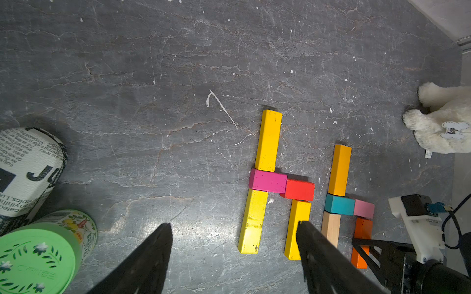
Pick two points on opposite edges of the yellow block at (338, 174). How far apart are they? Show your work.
Actual size ≈ 9.1 cm
Edge pixels: (335, 195), (343, 145)
Apparent size = √((343 − 335)² + (195 − 145)²) = 51 px
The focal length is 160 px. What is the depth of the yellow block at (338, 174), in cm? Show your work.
Depth = focal length × actual size / apparent size = 160 × 9.1 / 51 = 28.5 cm
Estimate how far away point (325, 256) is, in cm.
6.8
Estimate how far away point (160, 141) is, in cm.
22.3
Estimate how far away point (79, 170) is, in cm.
19.3
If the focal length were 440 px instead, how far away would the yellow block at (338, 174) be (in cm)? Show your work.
Depth = focal length × actual size / apparent size = 440 × 9.1 / 51 = 78.5 cm
